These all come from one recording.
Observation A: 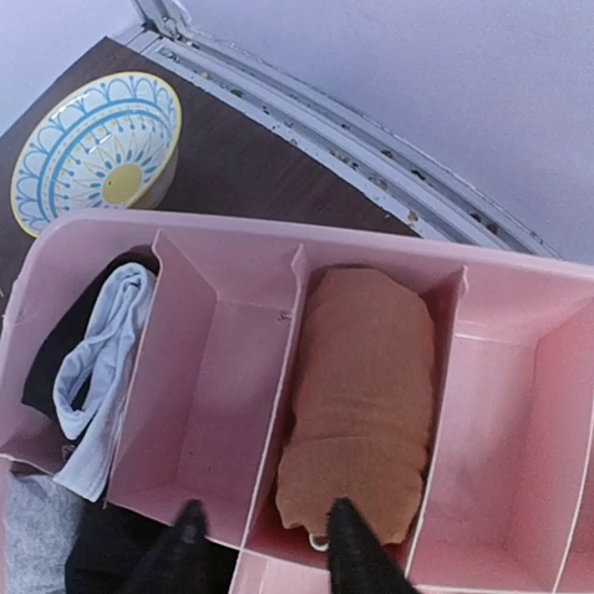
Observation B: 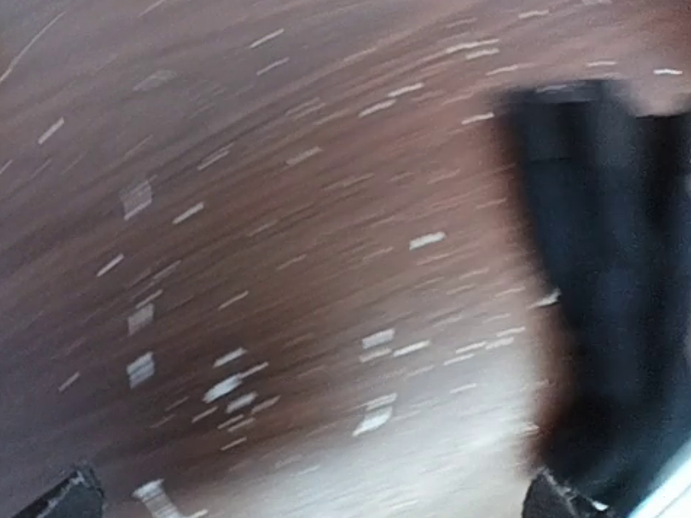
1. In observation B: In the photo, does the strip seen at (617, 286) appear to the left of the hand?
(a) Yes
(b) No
(b)
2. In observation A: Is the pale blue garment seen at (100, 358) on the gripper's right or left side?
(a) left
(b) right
(a)
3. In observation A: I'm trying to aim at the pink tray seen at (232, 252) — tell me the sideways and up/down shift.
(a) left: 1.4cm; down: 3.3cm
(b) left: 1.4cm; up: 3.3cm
(b)
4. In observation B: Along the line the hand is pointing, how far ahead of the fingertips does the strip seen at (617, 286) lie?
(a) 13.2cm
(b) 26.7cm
(a)
